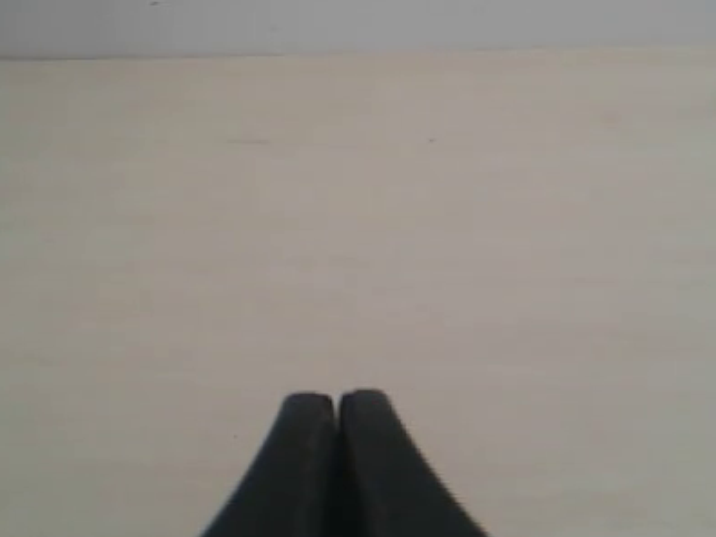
How much deeper does the point at (x=236, y=173) sit in the image than the point at (x=189, y=405)? My estimate is 15.2 centimeters.
How much deeper does the point at (x=46, y=160) sit in the image than the point at (x=519, y=394)? My estimate is 15.3 centimeters.
How much deeper does the point at (x=412, y=392) sit in the image than the point at (x=508, y=532)? My estimate is 5.6 centimeters.
Distance, the point at (x=508, y=532) to the point at (x=519, y=394)? Just about 7.1 centimeters.
Is the point at (x=53, y=131) at less than 30 centimeters from the camera? Write 1 for yes and 0 for no. 0
how far away is the point at (x=189, y=405) from the point at (x=236, y=173) Estimated: 19.1 centimeters.
